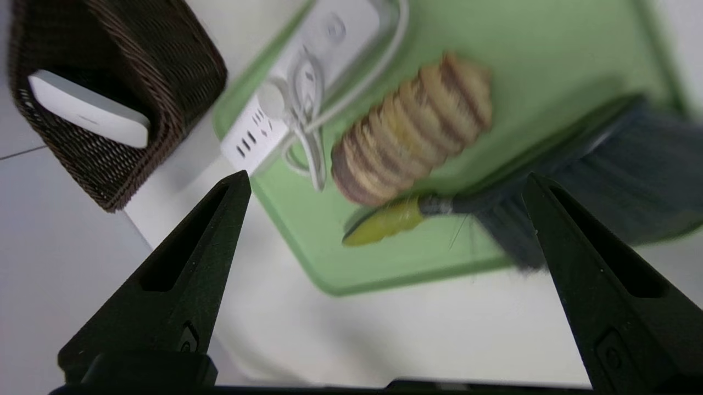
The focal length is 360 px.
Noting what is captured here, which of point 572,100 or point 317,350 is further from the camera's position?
point 317,350

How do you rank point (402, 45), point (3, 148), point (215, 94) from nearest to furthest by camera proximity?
point (402, 45)
point (215, 94)
point (3, 148)

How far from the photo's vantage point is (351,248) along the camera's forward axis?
0.397 m

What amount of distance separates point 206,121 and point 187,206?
0.598 ft

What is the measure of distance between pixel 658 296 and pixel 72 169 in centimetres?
59.3

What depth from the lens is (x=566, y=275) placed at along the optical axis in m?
0.091

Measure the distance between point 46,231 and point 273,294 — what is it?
0.426 metres

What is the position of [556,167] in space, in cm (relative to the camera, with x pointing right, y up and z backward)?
(11.9, 1.9, -20.9)

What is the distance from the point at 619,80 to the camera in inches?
8.22

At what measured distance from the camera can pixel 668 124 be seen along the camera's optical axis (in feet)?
0.595

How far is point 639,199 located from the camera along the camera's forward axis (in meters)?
0.193

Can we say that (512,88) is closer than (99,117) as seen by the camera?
Yes

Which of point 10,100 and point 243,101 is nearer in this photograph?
point 243,101

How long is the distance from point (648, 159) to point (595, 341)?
15.8cm

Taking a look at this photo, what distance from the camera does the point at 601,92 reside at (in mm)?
216

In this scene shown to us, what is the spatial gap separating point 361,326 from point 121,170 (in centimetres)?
39.6

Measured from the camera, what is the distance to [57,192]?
2.095 feet

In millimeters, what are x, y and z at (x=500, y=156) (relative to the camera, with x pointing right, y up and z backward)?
(109, 32, -265)

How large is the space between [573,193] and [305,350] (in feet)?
1.562

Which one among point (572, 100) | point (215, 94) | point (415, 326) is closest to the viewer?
point (572, 100)

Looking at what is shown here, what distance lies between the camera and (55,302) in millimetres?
589

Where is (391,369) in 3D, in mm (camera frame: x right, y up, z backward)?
(48, -223, -465)

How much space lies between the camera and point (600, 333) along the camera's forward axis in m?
0.077
